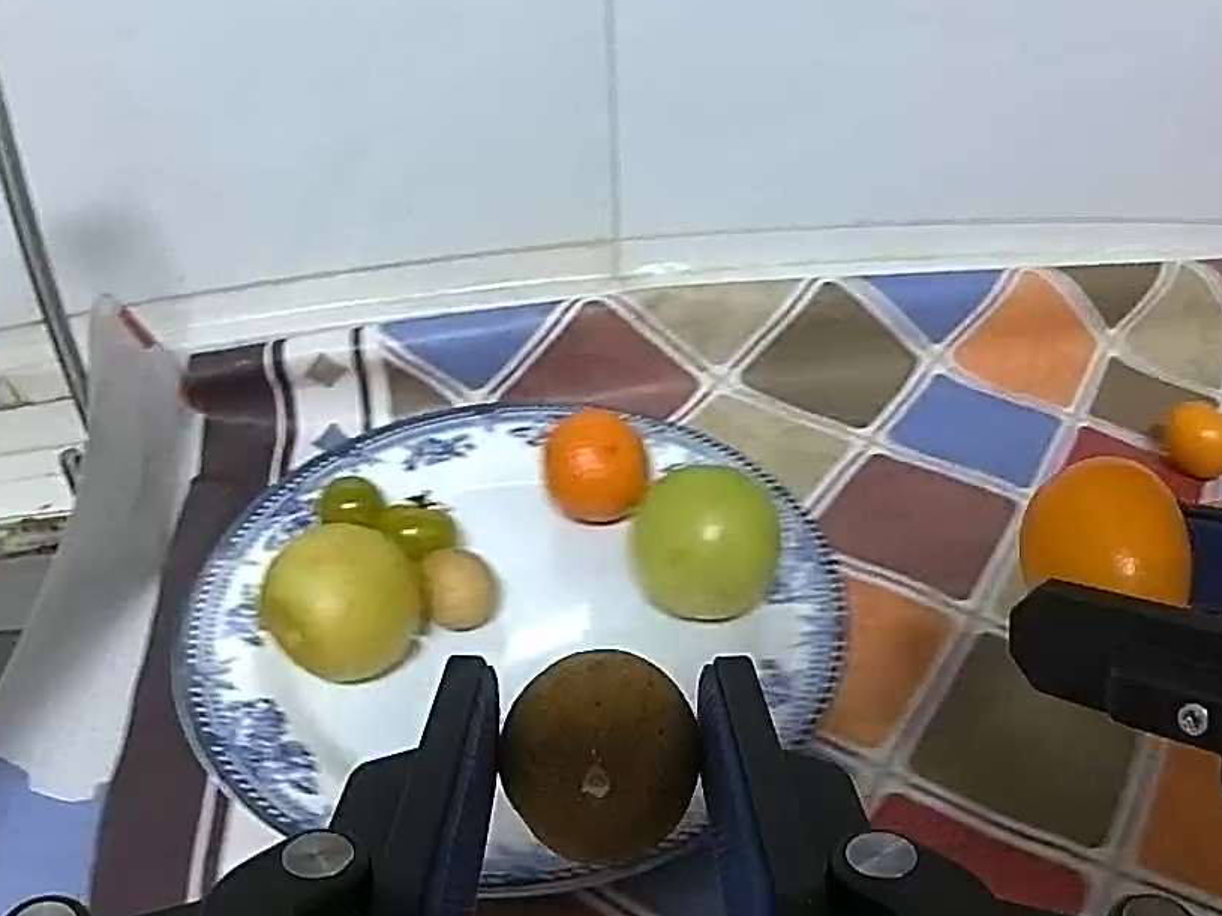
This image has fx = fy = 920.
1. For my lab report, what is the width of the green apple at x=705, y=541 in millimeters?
47
